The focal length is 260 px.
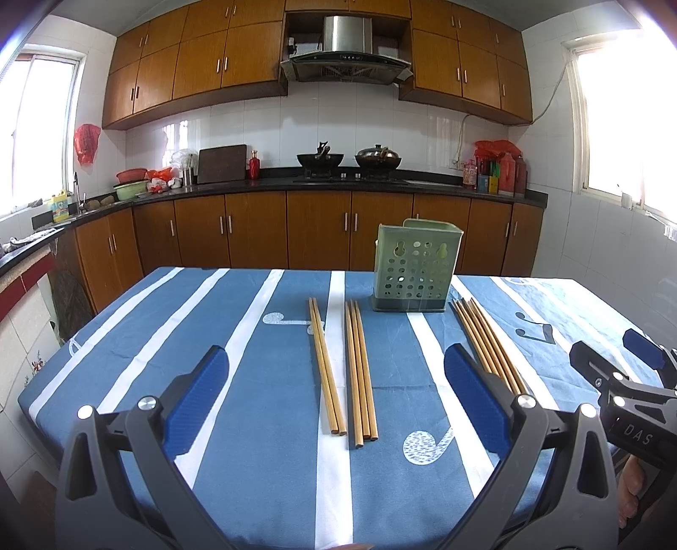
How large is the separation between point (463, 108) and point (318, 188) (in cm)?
146.5

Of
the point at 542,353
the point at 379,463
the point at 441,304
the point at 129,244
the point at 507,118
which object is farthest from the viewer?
the point at 507,118

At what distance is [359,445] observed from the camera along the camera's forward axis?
198mm

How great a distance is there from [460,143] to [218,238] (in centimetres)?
207.5

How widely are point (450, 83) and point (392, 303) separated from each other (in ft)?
6.089

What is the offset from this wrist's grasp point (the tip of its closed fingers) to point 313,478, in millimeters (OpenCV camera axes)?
(-20, 136, 39)

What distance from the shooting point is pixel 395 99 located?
5.667 feet

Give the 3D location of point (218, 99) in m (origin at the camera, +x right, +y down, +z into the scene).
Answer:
(-0.928, -1.373, 1.512)

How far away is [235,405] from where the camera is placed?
0.777ft

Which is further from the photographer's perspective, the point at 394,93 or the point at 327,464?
the point at 394,93

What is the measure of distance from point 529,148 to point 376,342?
2.349 metres

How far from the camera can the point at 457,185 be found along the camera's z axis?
2010mm

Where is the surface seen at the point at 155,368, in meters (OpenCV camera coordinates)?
(-0.239, 0.121, 0.262)

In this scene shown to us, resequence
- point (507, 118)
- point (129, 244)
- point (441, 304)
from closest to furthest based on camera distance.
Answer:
point (441, 304) < point (129, 244) < point (507, 118)

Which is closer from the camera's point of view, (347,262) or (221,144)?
(347,262)

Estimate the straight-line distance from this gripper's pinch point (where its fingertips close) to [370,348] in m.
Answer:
0.223

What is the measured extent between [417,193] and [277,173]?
1.092 metres

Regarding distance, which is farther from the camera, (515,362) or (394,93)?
(394,93)

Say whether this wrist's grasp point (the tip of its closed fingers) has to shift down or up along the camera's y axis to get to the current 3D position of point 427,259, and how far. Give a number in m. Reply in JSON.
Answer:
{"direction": "up", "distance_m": 0.061}

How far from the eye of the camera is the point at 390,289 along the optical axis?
416 millimetres

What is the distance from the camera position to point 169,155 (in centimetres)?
177.1

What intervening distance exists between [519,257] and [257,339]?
6.744 ft

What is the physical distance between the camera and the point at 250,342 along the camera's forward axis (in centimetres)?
33.8

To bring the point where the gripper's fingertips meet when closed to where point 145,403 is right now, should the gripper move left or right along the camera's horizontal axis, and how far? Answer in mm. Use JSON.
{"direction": "left", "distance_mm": 63}

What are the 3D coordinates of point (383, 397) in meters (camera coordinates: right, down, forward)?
(0.050, 0.132, 0.260)

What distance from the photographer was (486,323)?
0.383 m

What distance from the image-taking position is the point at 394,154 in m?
1.597
